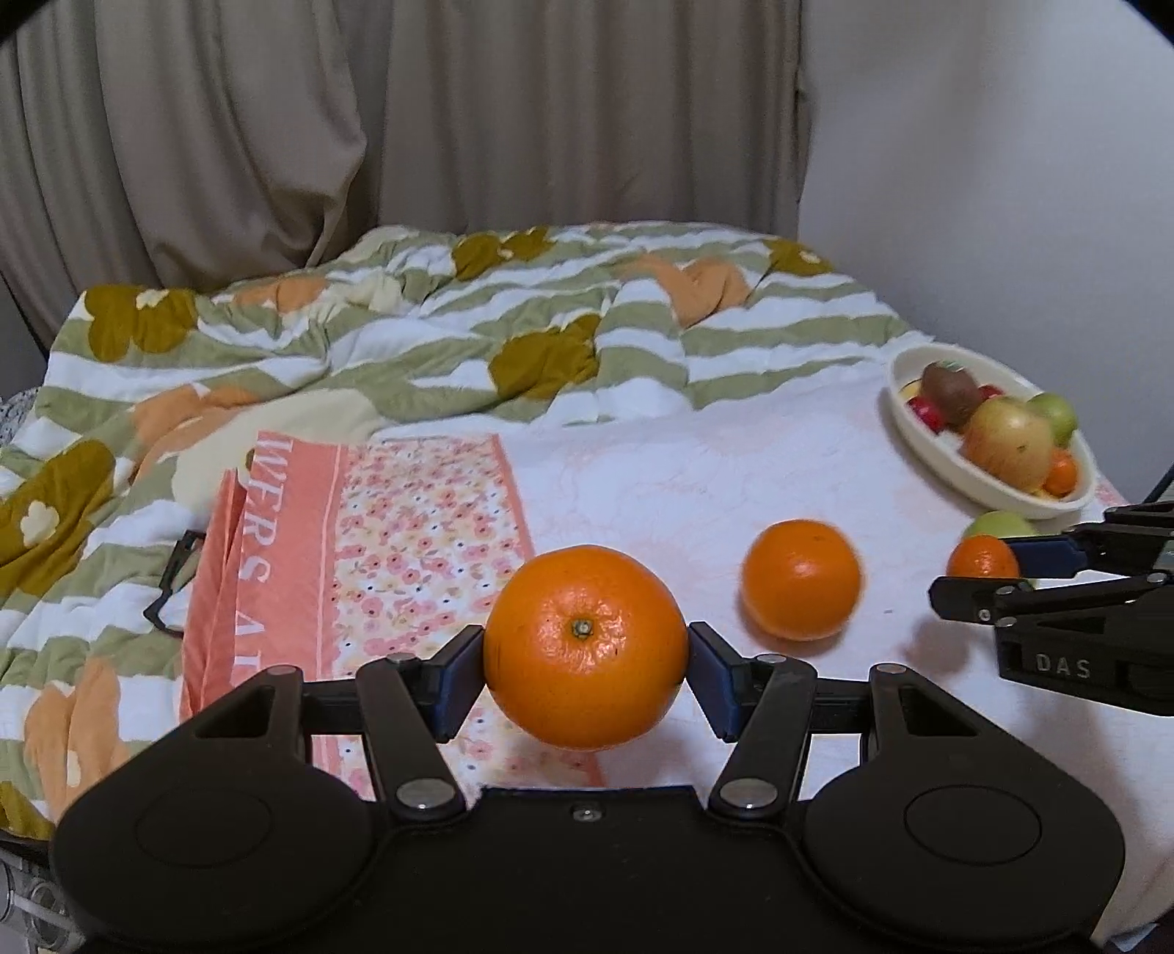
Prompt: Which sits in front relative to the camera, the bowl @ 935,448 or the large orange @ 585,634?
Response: The large orange, it seems.

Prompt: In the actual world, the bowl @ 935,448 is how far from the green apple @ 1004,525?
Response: The distance is about 7.9 cm.

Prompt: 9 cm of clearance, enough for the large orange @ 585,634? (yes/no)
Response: Yes.

